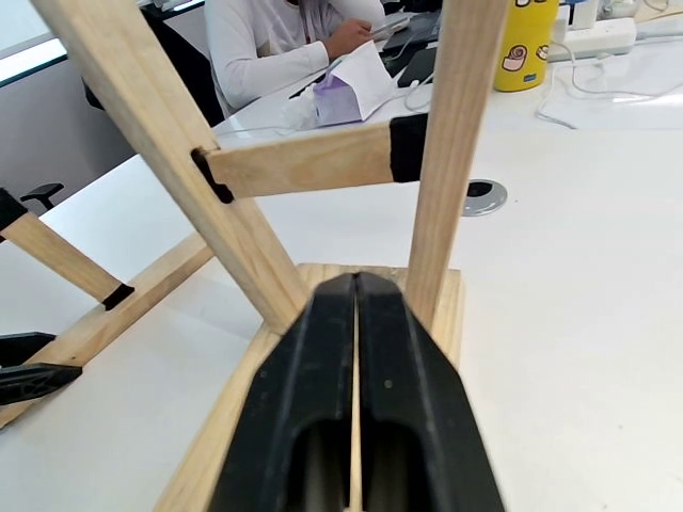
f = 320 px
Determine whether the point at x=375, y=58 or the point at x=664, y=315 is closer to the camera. the point at x=664, y=315
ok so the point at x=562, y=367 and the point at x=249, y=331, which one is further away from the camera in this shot the point at x=249, y=331
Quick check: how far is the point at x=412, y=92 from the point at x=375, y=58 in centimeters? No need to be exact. 9 centimetres
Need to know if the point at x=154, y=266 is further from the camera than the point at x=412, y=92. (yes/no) no
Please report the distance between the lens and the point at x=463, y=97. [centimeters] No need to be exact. 11 centimetres
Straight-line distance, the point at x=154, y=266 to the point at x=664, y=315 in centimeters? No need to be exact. 43 centimetres
